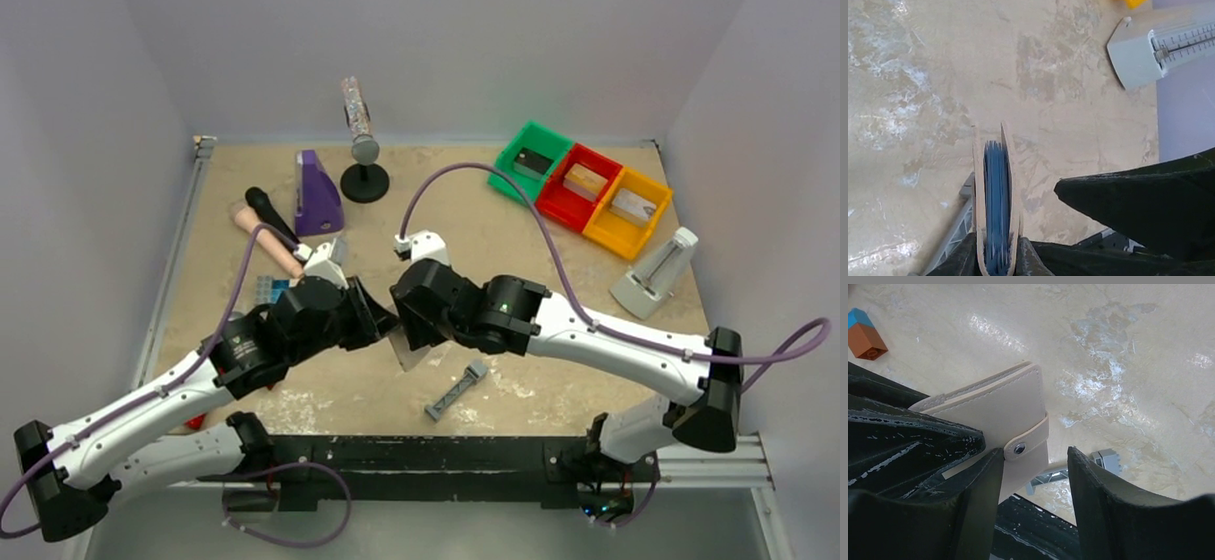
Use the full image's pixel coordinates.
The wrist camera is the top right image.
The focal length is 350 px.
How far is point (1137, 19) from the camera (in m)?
0.569
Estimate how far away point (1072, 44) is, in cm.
50.8
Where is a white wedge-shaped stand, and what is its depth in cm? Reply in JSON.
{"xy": [1182, 50], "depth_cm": 52.6}
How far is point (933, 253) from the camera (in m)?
0.361
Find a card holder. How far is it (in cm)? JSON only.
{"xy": [995, 190], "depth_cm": 13.2}
